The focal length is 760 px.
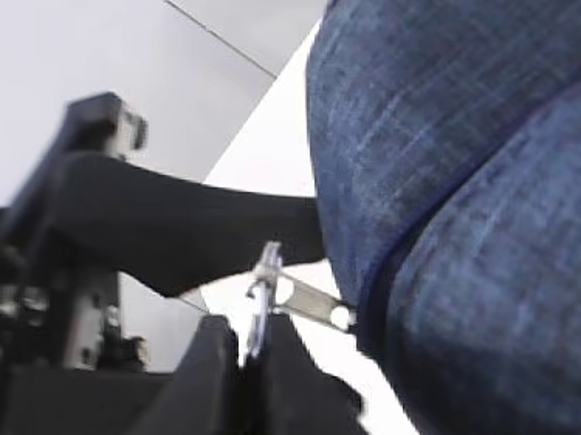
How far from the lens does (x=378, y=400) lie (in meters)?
0.412

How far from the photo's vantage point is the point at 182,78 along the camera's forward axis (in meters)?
1.169

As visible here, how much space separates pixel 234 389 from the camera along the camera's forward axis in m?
0.097

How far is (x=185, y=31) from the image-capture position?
1.134 metres

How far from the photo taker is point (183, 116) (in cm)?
120.2

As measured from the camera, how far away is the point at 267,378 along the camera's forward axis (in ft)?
0.316

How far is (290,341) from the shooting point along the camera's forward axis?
10.5 centimetres

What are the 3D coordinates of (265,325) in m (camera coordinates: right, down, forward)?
(-0.004, 0.016, 0.110)

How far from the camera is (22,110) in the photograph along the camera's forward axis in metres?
1.119

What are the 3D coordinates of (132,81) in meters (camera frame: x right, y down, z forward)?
(-0.241, -0.208, 1.148)

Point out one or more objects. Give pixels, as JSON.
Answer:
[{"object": "ring", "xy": [264, 282]}]

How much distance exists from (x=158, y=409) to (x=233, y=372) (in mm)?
13
